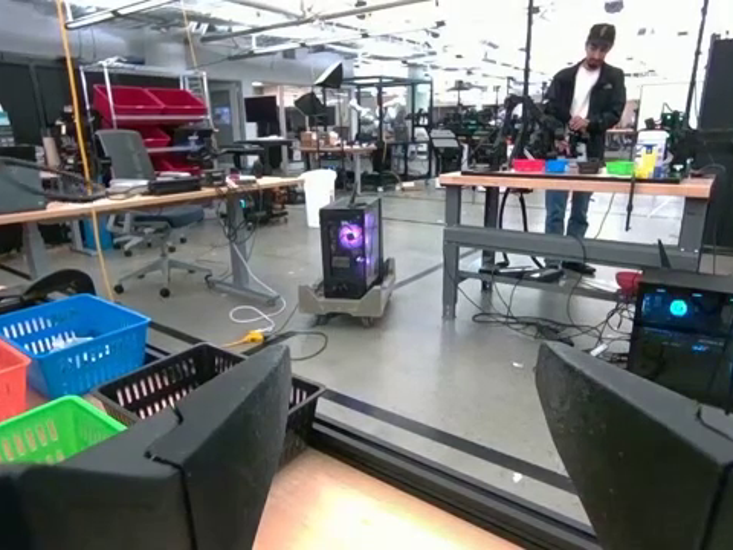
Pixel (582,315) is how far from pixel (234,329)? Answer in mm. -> 1770 millimetres
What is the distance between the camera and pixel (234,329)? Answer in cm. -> 246.2 centimetres
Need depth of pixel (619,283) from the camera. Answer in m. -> 2.585 metres
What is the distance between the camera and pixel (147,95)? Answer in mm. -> 3397 millimetres
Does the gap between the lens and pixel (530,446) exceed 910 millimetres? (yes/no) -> yes
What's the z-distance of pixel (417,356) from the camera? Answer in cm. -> 212.8 centimetres
